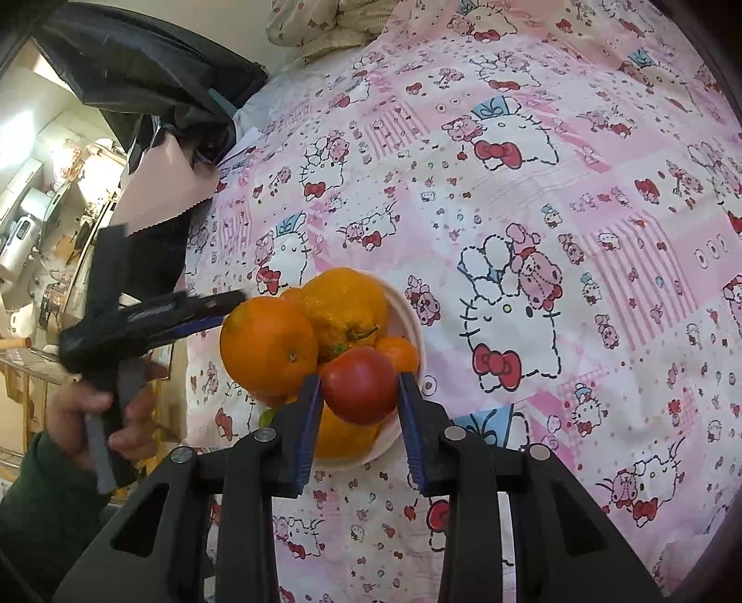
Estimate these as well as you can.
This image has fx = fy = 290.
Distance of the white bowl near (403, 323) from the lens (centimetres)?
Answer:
24.6 centimetres
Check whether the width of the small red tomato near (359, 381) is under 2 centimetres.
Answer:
no
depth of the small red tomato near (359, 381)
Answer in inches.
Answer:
4.3 inches
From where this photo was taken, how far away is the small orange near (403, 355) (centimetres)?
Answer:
20.6 centimetres
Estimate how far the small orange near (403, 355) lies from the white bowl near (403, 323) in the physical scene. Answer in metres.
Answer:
0.046 metres
